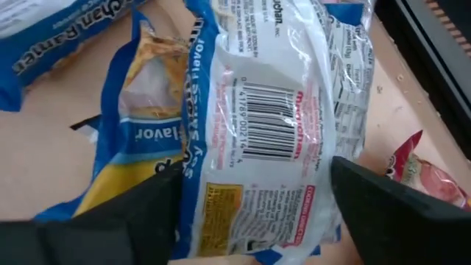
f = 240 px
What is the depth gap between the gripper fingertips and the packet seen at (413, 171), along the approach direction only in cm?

5.4

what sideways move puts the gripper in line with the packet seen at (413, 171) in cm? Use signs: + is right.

+11.7

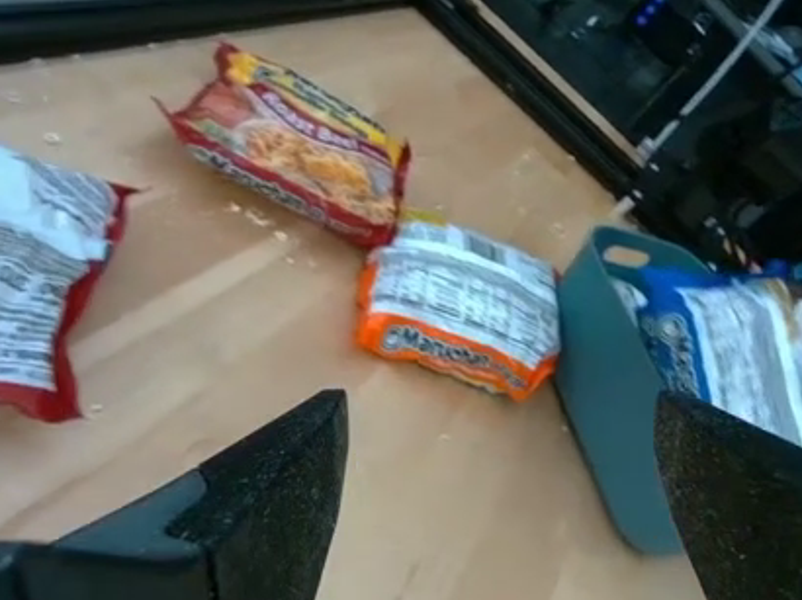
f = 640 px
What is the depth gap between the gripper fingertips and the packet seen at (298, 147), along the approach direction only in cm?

27.1

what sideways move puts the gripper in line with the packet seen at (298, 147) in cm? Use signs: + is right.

-9.2

